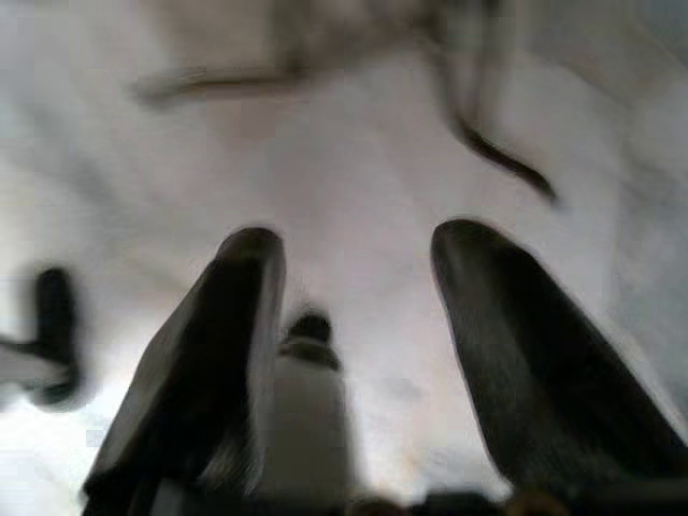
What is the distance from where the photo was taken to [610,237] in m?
0.753

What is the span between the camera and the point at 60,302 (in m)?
0.587

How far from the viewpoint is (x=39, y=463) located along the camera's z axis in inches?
23.08

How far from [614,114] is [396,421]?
2.167 feet

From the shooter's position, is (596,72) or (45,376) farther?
(596,72)

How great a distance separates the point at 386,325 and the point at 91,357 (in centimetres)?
41.1

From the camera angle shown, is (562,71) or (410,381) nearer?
(410,381)

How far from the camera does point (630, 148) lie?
0.786 meters

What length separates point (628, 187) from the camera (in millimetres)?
774

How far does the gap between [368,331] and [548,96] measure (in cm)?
53.0

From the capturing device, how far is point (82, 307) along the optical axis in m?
0.601

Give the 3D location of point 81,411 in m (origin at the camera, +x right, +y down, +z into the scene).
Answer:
(-0.367, 0.211, 0.589)

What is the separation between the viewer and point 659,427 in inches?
2.41

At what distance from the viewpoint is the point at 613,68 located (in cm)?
80.0

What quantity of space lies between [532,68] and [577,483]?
2.799ft

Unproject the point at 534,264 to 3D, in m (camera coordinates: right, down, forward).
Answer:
(0.032, 0.002, 0.076)

